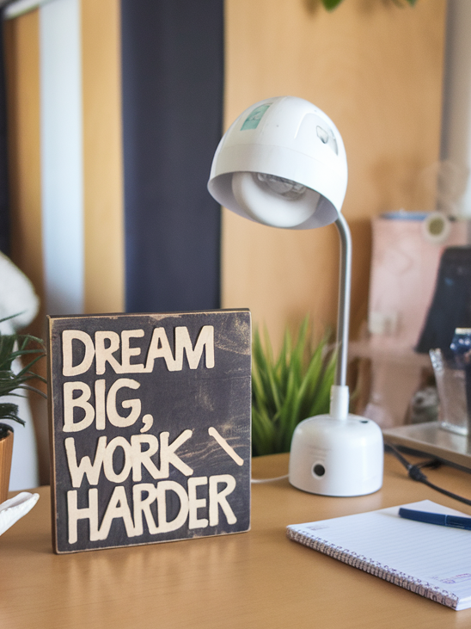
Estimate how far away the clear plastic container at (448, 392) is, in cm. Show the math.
Endpoints: (439, 348), (452, 432)
True size ≈ 11.8 cm
Size in pixels = √((452 - 439)² + (432 - 348)²) = 85 px
Focal length ≈ 870 px
Distance = focal length × true size / size in pixels = 870 × 11.8 / 85 = 120.8 cm
